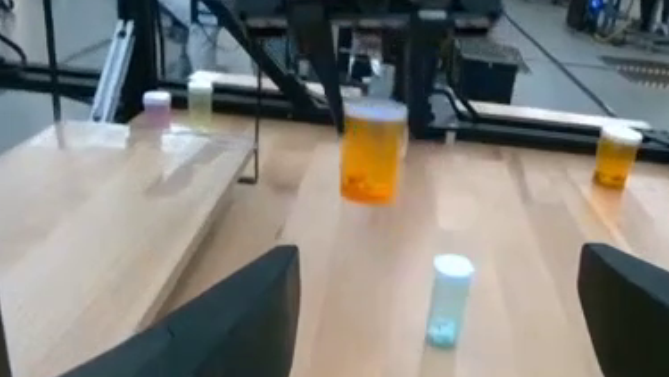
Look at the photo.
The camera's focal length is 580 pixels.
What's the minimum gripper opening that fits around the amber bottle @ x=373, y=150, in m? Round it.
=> 0.04 meters
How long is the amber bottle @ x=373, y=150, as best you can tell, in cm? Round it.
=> 7 centimeters
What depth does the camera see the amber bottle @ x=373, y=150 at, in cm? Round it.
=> 39 centimeters
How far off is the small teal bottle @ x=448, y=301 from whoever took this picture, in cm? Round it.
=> 39 centimeters
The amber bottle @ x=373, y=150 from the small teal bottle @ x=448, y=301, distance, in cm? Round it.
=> 11 centimeters
